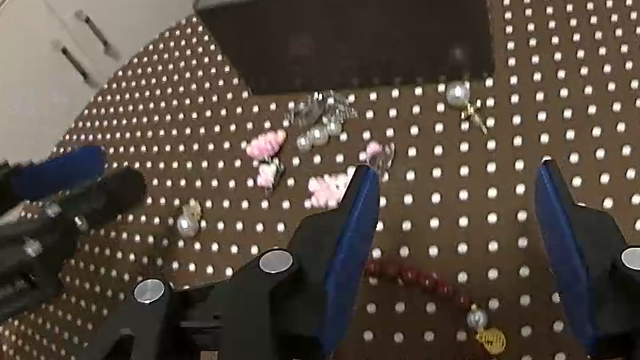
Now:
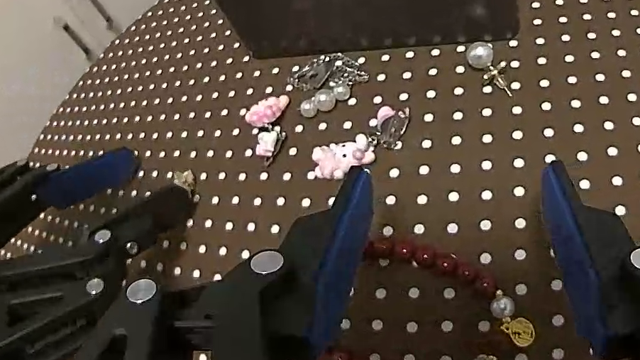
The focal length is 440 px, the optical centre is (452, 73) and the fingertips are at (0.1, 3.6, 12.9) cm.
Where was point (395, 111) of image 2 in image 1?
[382, 146]
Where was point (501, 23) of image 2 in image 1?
[478, 64]
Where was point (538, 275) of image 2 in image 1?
[508, 291]
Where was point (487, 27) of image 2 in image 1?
[466, 67]
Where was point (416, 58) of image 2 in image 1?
[401, 97]
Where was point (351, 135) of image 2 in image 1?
[343, 168]
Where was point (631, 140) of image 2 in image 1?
[594, 170]
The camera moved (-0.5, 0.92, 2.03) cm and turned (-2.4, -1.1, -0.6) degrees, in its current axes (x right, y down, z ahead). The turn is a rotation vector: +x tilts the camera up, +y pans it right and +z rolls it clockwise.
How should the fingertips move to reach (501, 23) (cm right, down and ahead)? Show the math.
Match in image 1: (478, 64)
Lens distortion: small
Corrected for the turn = (478, 64) rotated by (2.4, 1.1, 0.6) degrees = (487, 46)
Parallax in y = 46 - 23 = 23 px
Pixels from centre = 46 - 73 = -27 px
Depth = (focal length * move down - pixels from centre * move ahead) / parallax = (440 * 0.92 - (-27) * 2.03) / 23 = (404.8 - (-54.81)) / 23 = 459.61 / 23 = 20.0 cm
Right of the camera = (x - centre x) * depth / focal length = (501 - 452) * 20.0 / 440 = 2.2 cm
Down from the camera = (y - centre y) * depth / focal length = (23 - 73) * 20.0 / 440 = -2.3 cm
From the fingertips = (right, down, depth) - fingertips = (2.2, -2.3, 20.0) - (0.1, 3.6, 12.9) = (2.1, -5.9, 7.1) cm
Between the fingers? no
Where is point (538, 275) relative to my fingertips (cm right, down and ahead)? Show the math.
Match in image 1: (508, 291)
Lens distortion: too large to triangulate
Depth by eye ≈ 13.3 cm
Right of the camera ≈ 2.9 cm
Down from the camera ≈ 6.7 cm
From the fingertips = (right, down, depth) - fingertips = (2.9, 6.7, 13.3) - (0.1, 3.6, 12.9) = (2.8, 3.1, 0.4) cm
Between the fingers? no
